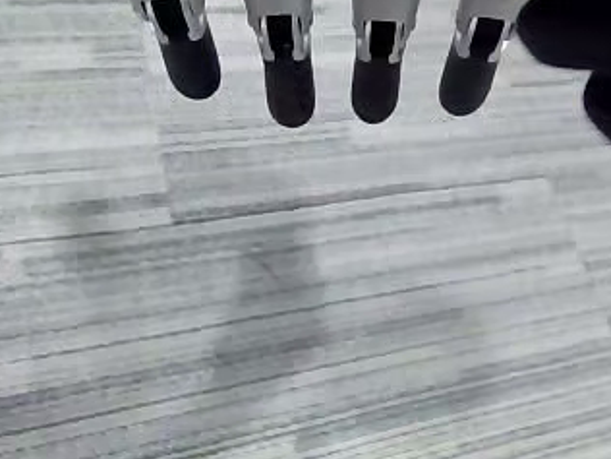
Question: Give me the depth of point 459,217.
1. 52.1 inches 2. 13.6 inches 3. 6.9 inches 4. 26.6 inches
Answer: 4.

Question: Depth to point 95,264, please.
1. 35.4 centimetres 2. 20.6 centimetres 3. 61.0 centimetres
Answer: 3.

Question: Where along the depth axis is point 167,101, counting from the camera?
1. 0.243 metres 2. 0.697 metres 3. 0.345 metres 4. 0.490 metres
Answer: 2.

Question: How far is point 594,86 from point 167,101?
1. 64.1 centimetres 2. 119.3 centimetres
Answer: 1.

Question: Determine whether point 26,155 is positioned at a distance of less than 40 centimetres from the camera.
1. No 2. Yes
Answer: 1.

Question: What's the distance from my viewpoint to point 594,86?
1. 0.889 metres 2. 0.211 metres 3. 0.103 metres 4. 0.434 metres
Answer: 3.

